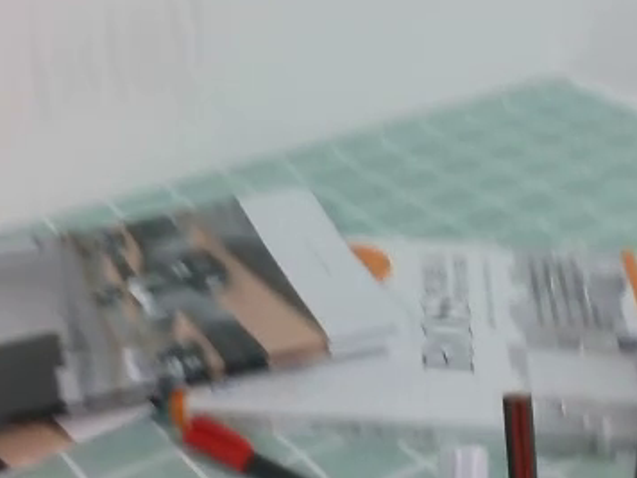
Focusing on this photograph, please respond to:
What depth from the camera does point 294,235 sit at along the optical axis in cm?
71.5

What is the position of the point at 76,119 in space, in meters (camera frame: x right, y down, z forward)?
(-0.172, -0.085, 0.768)

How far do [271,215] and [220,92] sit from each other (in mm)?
134

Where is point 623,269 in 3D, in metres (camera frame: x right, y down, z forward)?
(0.197, 0.020, 0.702)

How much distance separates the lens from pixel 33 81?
73.8 cm

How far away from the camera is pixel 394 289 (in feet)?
2.212

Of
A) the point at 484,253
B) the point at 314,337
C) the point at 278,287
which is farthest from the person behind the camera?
the point at 484,253

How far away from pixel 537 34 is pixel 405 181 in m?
0.251

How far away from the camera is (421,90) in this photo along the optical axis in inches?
37.47

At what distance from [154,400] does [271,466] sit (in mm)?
80

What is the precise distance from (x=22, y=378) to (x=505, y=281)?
30.1 centimetres

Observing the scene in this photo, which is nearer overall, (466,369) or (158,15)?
(466,369)

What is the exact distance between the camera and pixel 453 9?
93.2 cm

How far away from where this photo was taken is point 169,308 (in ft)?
2.069

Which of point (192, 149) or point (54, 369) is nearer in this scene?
point (54, 369)

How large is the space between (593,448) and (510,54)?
20.62 inches

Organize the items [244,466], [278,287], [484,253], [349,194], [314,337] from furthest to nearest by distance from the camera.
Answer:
[349,194], [484,253], [278,287], [314,337], [244,466]

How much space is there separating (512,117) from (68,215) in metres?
0.410

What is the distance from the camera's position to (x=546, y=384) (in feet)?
1.929

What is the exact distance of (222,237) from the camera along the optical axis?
720mm

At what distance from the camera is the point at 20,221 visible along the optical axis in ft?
2.533

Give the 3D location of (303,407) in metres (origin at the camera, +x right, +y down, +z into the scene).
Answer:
(-0.008, 0.088, 0.566)
